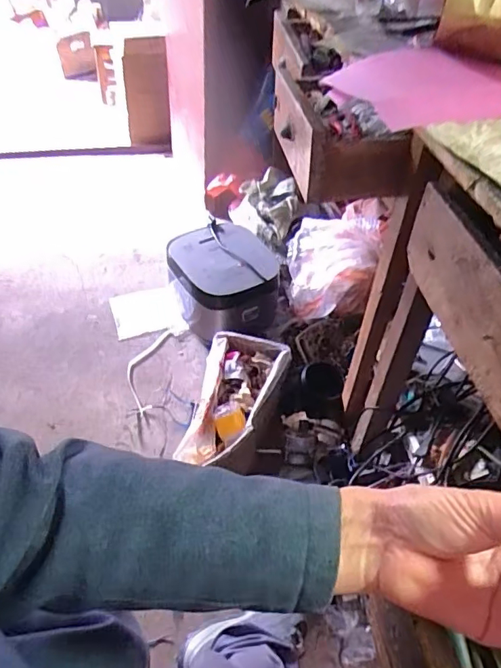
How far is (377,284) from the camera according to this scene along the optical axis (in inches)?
37.86

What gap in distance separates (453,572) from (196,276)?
3.360 ft

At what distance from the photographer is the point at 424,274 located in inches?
27.03

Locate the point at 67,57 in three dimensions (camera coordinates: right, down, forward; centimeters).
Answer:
(-85.5, -129.1, 234.3)

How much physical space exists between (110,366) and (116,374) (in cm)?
3.3

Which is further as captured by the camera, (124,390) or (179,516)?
(124,390)

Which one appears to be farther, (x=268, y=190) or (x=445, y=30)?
(x=268, y=190)

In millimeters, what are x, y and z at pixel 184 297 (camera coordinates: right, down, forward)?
(-191, -107, 1451)

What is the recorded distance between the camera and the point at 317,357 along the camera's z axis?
4.338 ft

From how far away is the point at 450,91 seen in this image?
2.327 ft

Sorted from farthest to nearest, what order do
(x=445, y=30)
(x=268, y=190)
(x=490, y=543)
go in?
(x=268, y=190)
(x=445, y=30)
(x=490, y=543)

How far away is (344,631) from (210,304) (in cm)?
76.1

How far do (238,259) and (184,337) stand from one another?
0.279 metres

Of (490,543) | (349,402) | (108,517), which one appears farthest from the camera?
(349,402)

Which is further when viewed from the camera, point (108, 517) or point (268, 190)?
point (268, 190)

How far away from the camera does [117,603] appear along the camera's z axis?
12.63 inches

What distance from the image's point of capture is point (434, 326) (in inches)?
42.07

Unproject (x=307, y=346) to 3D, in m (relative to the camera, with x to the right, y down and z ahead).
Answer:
(0.151, 0.033, 1.326)

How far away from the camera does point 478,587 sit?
11.68 inches

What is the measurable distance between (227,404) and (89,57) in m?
1.856

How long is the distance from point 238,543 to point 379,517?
0.090 metres

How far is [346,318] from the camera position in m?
1.304

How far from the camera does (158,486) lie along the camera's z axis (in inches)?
13.00
